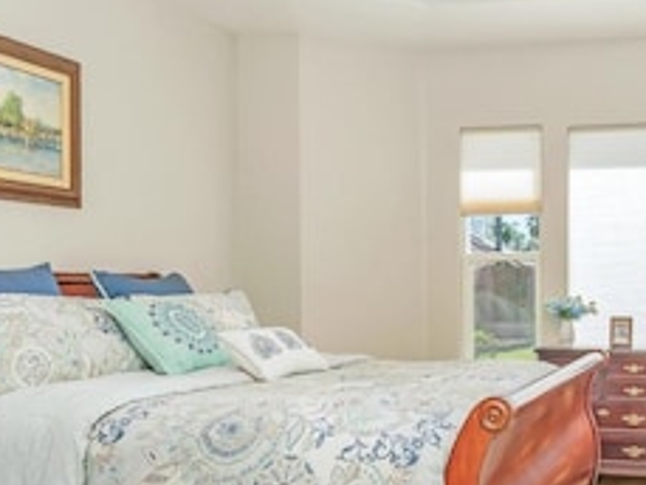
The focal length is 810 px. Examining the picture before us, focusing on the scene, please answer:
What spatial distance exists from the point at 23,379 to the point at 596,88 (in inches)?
149

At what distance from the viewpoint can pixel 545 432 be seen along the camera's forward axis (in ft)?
9.00

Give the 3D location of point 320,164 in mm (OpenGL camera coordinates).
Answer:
(28, 486, -5505)

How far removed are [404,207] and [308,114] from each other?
2.82ft

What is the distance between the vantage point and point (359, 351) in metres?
5.48

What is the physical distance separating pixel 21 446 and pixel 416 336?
10.8 feet

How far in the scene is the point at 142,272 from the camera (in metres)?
4.81

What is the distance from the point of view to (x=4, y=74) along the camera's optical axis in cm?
412

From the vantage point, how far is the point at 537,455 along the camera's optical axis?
2.64m

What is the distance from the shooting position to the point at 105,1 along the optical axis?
4728 mm

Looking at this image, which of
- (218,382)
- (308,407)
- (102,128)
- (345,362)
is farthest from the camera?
(102,128)

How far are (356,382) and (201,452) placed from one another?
801 millimetres

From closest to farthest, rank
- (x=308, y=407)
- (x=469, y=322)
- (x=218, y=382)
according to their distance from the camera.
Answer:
(x=308, y=407), (x=218, y=382), (x=469, y=322)

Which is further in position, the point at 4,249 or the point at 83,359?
the point at 4,249

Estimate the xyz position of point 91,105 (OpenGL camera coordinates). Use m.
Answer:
(-1.07, 0.65, -4.58)

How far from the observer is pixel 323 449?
224cm

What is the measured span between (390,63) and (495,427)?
4.09 metres

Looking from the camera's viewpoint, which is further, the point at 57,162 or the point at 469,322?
the point at 469,322

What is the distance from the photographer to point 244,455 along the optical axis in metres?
2.34

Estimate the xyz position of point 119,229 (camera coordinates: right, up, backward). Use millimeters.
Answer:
(-996, 40, -4719)

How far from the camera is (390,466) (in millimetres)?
2117

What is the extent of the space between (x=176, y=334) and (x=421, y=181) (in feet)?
8.41

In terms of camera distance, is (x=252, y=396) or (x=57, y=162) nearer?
(x=252, y=396)
